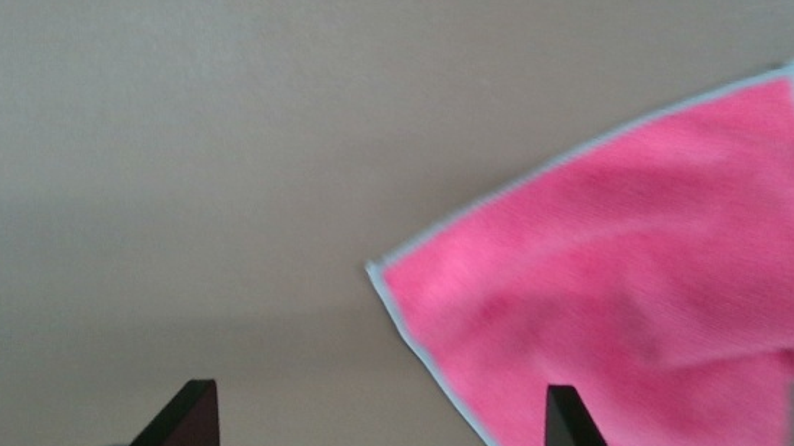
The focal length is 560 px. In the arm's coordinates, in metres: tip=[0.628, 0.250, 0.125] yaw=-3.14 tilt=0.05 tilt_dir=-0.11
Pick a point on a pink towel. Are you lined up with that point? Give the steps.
Pink towel: pixel (677, 270)
Spot straight below the gripper: (412, 281)
Offset right in the image: about 0.134 m
Offset up in the image: about 0.006 m
Image right, in the arm's axes = (cos(yaw), sin(yaw)) = (cos(-3.14), sin(-3.14)) = (-1.000, -0.002)
Image up, in the arm's axes = (-sin(yaw), cos(yaw)) = (0.002, -1.000)
Move = offset right * image right + offset up * image up = 0.134 * (-1.000, -0.002) + 0.006 * (0.002, -1.000) = (-0.134, -0.006) m
Goal = tip + move = (0.628, 0.250) + (-0.134, -0.006) = (0.494, 0.244) m
Length of the move = sqrt((-0.134)^2 + (-0.006)^2) = 0.134 m
Lined up (within 0.02 m)? 0.134 >= 0.02, so no
